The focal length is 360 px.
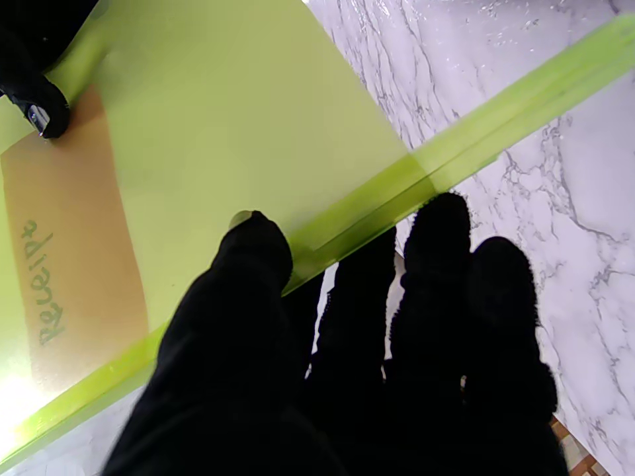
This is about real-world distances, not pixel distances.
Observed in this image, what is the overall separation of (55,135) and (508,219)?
0.334m

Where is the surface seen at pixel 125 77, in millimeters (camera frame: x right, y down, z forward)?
(-106, -89, 205)

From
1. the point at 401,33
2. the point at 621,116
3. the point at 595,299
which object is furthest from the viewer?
the point at 401,33

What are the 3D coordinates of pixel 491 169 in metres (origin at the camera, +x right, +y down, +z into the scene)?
(0.149, -0.058, 0.308)

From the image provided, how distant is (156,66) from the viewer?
0.197 metres

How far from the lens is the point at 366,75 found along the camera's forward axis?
1.534ft

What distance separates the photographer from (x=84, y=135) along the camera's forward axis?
0.203m

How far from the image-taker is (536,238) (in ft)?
0.946

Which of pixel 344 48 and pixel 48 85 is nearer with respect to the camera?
pixel 48 85

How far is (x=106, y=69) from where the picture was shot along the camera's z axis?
213mm

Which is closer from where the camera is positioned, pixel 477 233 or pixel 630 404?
pixel 630 404

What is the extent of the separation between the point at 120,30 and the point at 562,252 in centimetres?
33.1

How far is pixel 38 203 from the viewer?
19.7 cm

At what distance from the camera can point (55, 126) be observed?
0.660 ft

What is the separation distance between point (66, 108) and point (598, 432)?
481 millimetres

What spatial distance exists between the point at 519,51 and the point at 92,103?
0.260 metres

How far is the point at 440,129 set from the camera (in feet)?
1.170

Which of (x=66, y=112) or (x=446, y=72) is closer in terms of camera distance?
(x=66, y=112)

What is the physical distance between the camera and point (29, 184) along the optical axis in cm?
20.3

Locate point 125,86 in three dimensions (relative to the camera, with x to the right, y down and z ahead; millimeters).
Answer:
(-105, -82, 202)

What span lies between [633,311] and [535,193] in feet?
0.332

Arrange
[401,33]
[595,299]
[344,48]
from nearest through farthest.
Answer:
[595,299], [401,33], [344,48]

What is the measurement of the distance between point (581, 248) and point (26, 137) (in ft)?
1.191
